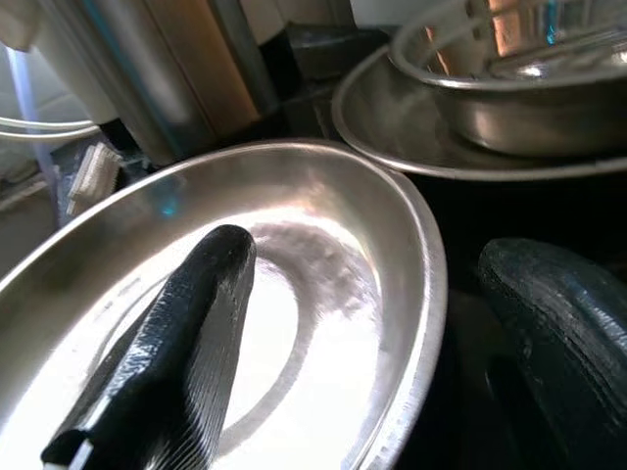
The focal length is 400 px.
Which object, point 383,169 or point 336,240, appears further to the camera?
point 336,240

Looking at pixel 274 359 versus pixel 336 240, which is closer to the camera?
pixel 274 359

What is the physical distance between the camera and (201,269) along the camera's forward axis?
0.238 ft

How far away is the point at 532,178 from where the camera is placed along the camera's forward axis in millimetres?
119

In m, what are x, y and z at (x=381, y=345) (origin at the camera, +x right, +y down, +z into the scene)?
(0.022, 0.037, 0.126)

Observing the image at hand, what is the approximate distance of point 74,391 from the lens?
0.517 feet

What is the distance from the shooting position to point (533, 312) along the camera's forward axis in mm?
73

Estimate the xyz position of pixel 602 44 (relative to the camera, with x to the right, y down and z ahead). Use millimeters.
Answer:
(132, -85, 179)

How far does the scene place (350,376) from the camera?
0.123m

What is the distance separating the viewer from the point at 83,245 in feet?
0.654

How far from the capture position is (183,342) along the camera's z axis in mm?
59

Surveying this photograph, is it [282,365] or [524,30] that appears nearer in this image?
[282,365]

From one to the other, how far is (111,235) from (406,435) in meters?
0.179

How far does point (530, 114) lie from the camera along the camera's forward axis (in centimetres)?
14.3

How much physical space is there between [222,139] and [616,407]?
0.270 m

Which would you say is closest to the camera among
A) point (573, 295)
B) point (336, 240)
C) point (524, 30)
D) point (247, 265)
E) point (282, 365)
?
point (573, 295)

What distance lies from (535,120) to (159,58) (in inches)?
8.55

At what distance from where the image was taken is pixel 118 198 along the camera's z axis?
0.674ft

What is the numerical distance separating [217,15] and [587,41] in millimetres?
206

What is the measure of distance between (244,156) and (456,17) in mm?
127

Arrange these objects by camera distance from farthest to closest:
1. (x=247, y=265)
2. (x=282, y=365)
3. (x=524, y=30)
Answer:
(x=524, y=30) > (x=282, y=365) > (x=247, y=265)

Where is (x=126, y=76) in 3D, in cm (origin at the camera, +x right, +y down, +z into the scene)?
(-12.1, -9.9, 25.3)
